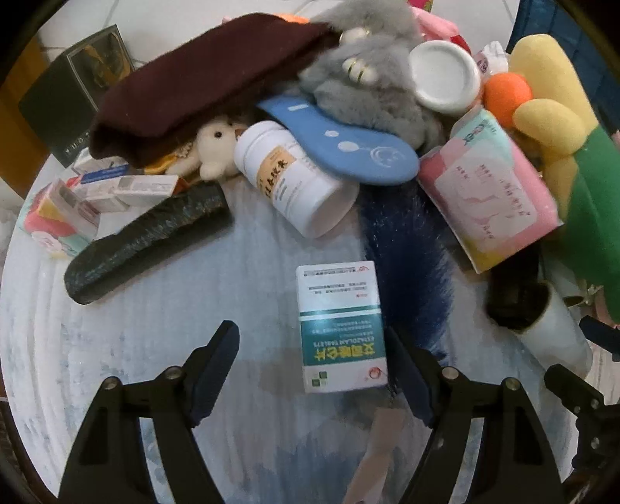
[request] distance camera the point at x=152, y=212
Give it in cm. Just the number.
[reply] 13.4
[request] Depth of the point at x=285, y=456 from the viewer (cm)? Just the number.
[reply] 10.4
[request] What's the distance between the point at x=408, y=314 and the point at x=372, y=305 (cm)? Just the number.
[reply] 3.8
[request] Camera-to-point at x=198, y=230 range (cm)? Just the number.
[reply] 14.3
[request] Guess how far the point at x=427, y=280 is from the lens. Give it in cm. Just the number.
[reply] 13.0
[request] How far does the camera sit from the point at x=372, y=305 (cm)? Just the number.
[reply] 10.1
